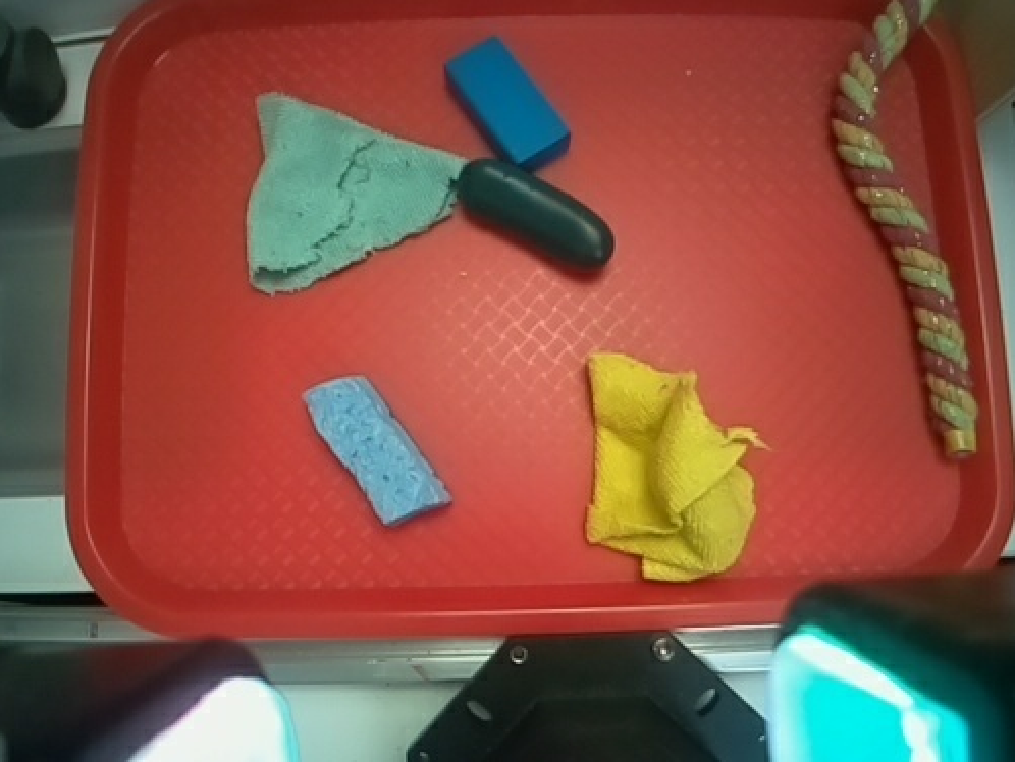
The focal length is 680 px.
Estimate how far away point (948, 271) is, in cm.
30.5
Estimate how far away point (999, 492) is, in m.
0.290
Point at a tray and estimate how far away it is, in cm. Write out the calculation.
Pixel: (162, 561)
Edges: (72, 309), (995, 288)
Span in pixels = sqrt((995 - 72)^2 + (309 - 288)^2) = 923 px
Real span: about 41.5 cm
Distance from the camera = focal length * real span / span in pixels = 680 * 41.5 / 923 = 30.6 cm
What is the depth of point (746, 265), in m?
0.308
